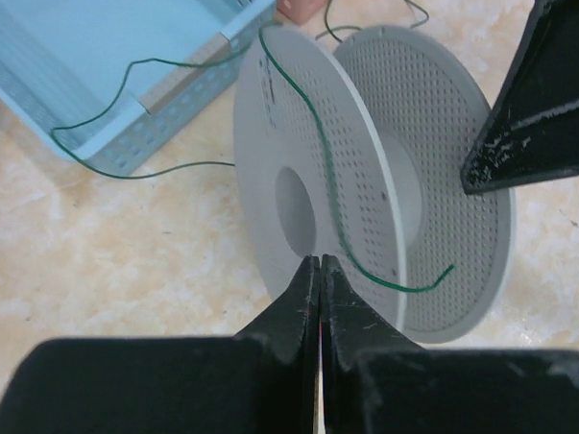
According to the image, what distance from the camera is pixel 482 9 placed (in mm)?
404

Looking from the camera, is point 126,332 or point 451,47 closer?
point 126,332

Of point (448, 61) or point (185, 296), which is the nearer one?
point (448, 61)

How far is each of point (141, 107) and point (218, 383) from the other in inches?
11.74

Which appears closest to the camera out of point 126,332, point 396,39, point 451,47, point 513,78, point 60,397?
point 60,397

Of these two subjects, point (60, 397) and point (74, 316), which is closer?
point (60, 397)

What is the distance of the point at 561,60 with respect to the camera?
0.456ft

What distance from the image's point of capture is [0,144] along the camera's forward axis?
0.39 m

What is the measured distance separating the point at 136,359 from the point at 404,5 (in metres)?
0.46

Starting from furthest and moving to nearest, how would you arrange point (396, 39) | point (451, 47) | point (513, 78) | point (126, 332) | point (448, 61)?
point (451, 47), point (126, 332), point (396, 39), point (448, 61), point (513, 78)

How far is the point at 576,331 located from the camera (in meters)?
0.34

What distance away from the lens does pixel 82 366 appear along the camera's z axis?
0.113 ft

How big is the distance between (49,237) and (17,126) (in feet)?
0.36

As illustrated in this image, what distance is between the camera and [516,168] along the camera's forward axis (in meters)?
0.16

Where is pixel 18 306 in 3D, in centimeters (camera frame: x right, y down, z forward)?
(-22.3, 7.4, 35.9)

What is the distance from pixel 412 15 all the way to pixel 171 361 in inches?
17.66

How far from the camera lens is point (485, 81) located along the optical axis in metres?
0.39

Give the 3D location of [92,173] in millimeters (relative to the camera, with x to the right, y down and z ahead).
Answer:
(-174, -39, 381)

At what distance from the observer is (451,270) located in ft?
0.69

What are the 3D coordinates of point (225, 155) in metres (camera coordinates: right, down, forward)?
(-0.057, -0.056, 0.380)

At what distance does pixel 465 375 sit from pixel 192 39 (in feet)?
1.40

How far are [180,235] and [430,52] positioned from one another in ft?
0.83

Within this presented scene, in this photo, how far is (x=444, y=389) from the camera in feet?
0.10
